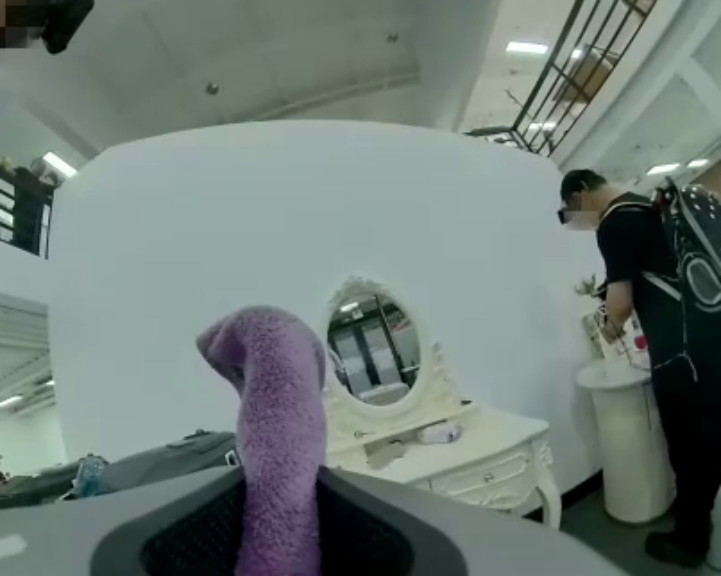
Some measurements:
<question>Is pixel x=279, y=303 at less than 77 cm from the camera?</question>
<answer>No</answer>
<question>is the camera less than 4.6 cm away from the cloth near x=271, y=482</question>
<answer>No</answer>
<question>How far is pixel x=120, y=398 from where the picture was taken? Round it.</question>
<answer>Approx. 113 cm</answer>
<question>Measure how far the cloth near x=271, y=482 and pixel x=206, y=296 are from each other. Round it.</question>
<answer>Approx. 153 cm</answer>
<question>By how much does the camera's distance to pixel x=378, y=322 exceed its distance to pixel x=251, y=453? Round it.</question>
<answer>Approx. 134 cm</answer>
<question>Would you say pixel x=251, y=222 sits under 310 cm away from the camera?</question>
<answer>Yes</answer>
